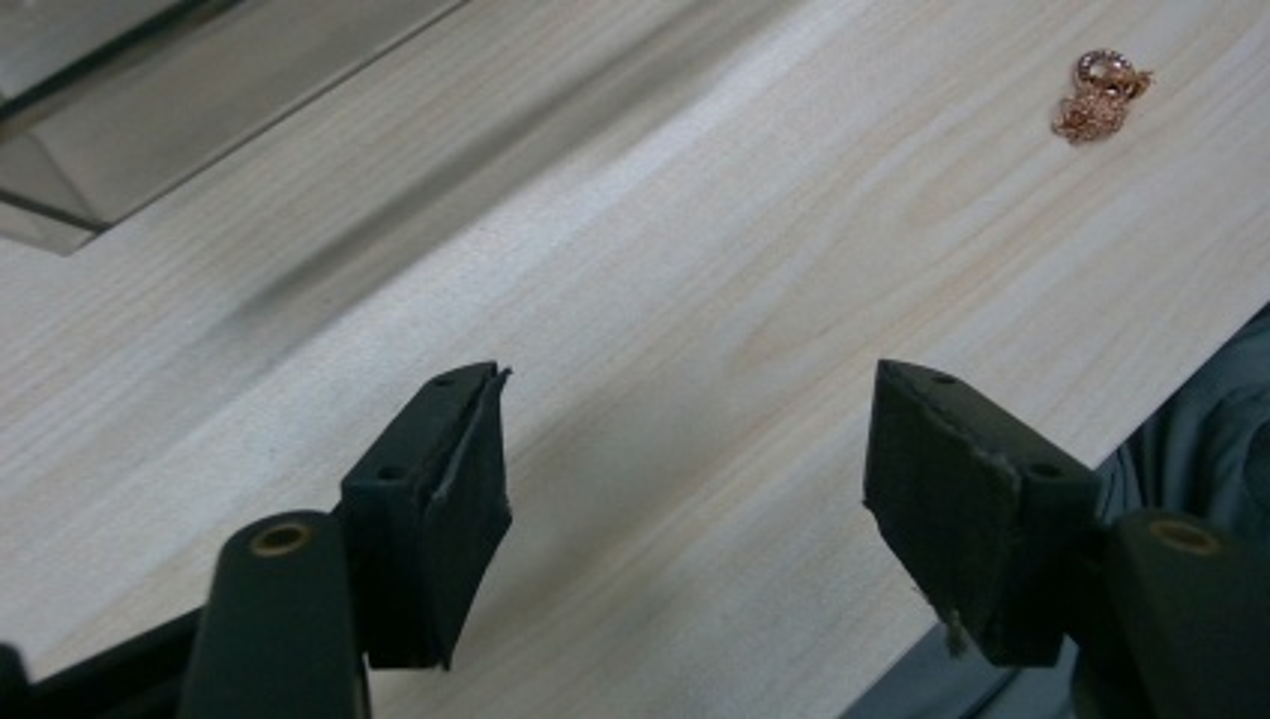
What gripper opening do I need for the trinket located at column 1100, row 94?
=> 1.5 centimeters
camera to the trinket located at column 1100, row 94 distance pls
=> 15.2 centimeters
